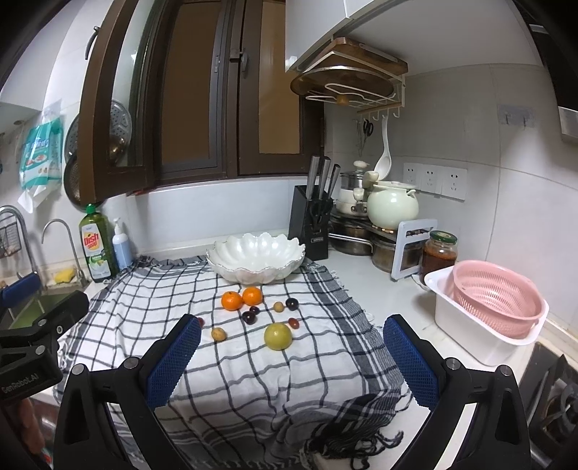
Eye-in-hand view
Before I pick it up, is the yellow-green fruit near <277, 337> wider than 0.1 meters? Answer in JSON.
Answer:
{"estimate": false}
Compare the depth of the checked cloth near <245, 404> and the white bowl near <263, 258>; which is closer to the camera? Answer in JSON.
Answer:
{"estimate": "checked cloth"}
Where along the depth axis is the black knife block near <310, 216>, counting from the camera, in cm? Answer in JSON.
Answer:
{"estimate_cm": 66.8}
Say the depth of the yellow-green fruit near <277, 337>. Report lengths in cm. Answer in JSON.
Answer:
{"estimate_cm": 35.3}
